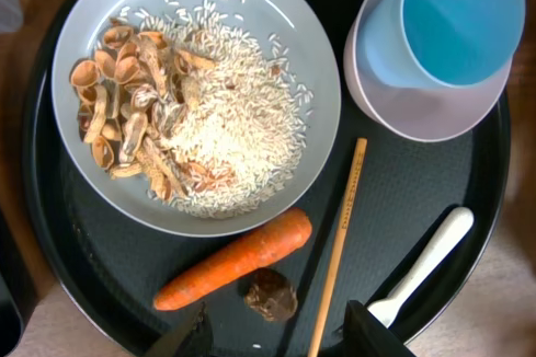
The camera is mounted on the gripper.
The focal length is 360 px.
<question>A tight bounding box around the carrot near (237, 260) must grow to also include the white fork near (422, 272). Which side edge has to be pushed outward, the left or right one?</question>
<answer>Right</answer>
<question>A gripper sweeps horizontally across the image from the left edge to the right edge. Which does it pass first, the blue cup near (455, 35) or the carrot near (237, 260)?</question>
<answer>The carrot</answer>
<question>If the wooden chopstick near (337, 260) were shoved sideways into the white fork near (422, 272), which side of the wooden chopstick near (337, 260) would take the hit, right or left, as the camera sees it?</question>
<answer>Right</answer>
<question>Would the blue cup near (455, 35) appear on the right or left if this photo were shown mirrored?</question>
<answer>Left</answer>
